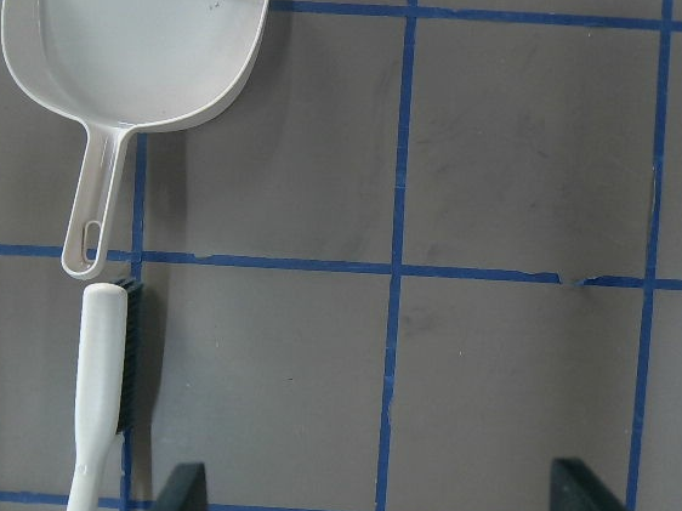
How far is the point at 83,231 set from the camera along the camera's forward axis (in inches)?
18.08

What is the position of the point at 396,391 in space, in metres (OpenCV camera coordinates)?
(0.052, 0.129, 0.529)

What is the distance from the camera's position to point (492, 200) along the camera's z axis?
1.722 feet

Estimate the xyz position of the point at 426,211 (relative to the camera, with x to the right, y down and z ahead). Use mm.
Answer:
(80, -41, 525)

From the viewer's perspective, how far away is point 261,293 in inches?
20.77

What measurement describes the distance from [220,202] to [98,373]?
184 mm

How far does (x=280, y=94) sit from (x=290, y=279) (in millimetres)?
173

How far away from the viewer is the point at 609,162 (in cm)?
52.3

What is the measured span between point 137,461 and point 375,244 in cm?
30.8

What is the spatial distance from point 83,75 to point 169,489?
19.52 inches

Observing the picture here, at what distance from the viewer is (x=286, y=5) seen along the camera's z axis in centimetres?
52.1

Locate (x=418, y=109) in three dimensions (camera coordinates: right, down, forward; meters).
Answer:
(0.071, -0.135, 0.523)

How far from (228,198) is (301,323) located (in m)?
0.136

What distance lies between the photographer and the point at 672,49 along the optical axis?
52.1 cm

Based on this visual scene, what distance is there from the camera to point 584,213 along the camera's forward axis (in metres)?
0.525

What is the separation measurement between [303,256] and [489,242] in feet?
0.572

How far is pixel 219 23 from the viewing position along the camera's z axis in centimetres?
52.0

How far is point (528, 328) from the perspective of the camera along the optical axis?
0.527 m
